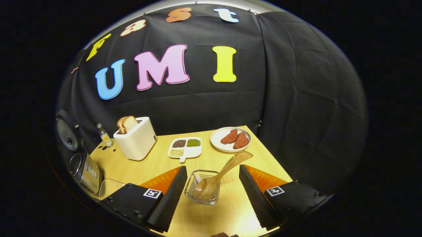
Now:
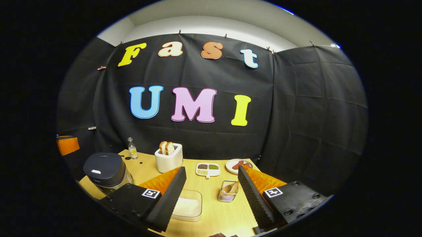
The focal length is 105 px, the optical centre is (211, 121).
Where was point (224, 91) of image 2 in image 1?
[198, 44]
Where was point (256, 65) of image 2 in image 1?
[236, 20]
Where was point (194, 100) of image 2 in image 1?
[159, 61]
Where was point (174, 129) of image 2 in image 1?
[143, 101]
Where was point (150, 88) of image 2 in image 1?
[112, 65]
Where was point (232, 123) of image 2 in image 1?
[216, 79]
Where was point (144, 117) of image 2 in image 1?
[111, 96]
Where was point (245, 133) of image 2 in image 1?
[235, 92]
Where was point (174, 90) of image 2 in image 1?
[136, 57]
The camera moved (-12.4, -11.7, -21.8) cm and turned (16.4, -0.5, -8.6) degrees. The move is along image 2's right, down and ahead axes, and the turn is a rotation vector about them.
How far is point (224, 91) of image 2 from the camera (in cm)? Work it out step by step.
Match in image 1: (198, 44)
Lens distortion: too large to triangulate
Depth by eye ≈ 86.9 cm
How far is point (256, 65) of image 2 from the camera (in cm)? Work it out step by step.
Match in image 1: (236, 20)
Lens distortion: too large to triangulate
Depth by eye ≈ 91.4 cm
